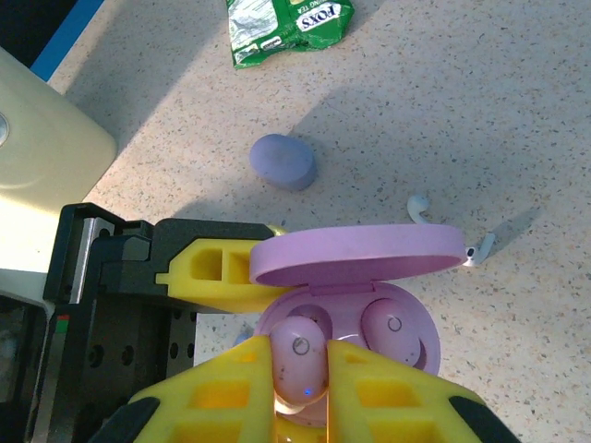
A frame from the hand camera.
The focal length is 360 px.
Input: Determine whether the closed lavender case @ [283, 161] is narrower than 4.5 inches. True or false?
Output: True
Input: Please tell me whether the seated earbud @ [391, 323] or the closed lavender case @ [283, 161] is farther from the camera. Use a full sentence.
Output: Comparing how far the seated earbud @ [391, 323] and the closed lavender case @ [283, 161] are from the camera, the farther is the closed lavender case.
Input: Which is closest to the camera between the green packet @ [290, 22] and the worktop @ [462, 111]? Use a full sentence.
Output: Weighing the green packet @ [290, 22] against the worktop @ [462, 111] for camera distance, the nearer is the worktop.
